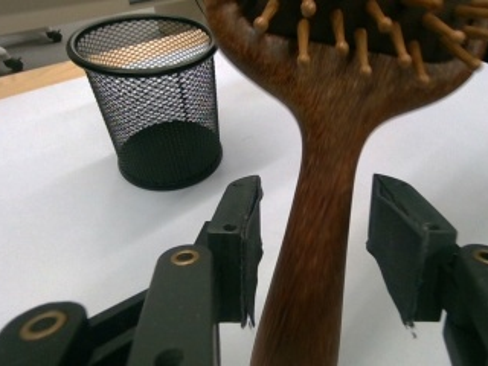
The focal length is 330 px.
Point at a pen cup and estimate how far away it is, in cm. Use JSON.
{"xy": [144, 54], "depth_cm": 24.1}
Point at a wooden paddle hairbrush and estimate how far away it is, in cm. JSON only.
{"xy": [357, 60], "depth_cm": 8.1}
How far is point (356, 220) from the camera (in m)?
0.24
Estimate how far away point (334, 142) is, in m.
0.08
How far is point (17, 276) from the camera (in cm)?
19.2
